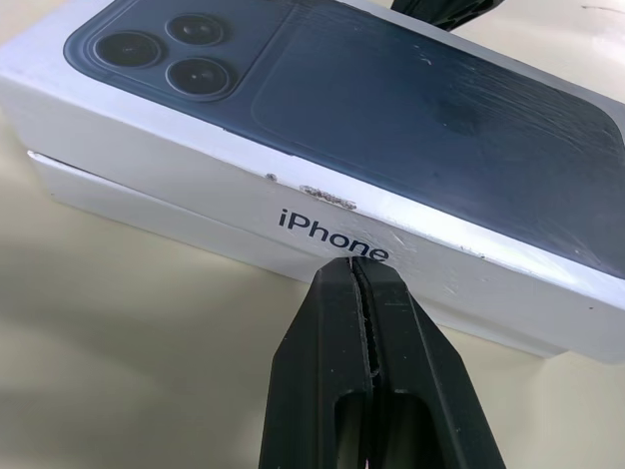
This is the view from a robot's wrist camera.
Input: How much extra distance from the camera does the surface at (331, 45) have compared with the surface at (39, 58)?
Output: 2.9 centimetres.
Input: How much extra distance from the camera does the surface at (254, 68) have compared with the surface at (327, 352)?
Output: 4.0 centimetres.
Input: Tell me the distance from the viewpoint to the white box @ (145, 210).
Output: 10.5 centimetres.
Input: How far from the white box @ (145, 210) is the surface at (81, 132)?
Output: 2.5 centimetres.
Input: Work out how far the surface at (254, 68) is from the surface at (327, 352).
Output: 7.5 centimetres.
